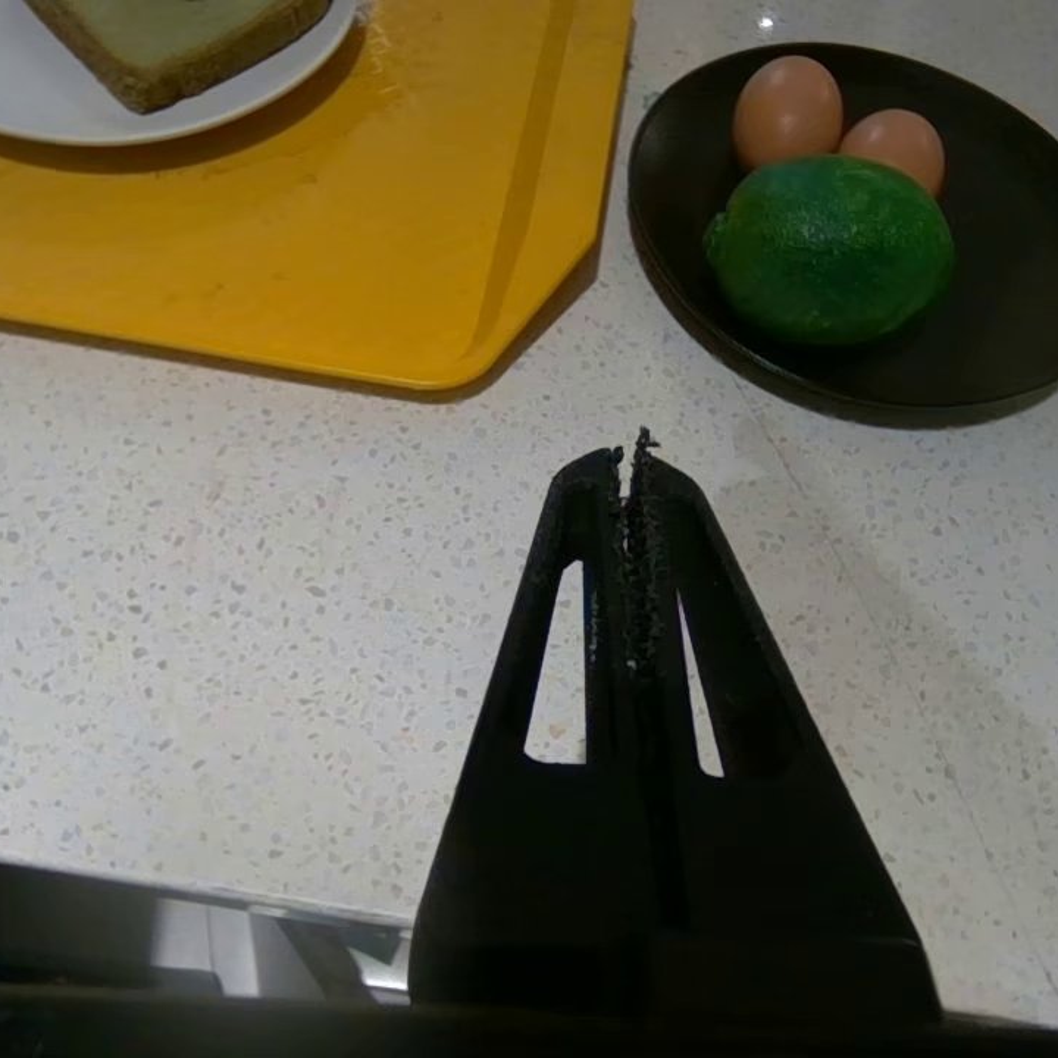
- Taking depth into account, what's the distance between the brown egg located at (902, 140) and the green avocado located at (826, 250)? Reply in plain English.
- Straight-line distance, the brown egg located at (902, 140) to the green avocado located at (826, 250): 3.0 inches.
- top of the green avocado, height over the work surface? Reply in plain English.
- Measured up from the work surface, the highest point of the green avocado is at 2.5 inches.
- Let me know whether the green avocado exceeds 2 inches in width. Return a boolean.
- True
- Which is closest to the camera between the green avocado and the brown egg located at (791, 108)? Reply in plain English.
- From the camera's viewpoint, the closer of the green avocado and the brown egg located at (791, 108) is the green avocado.
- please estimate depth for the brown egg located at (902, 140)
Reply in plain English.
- From where the picture was taken, the brown egg located at (902, 140) is about 13.5 inches away.
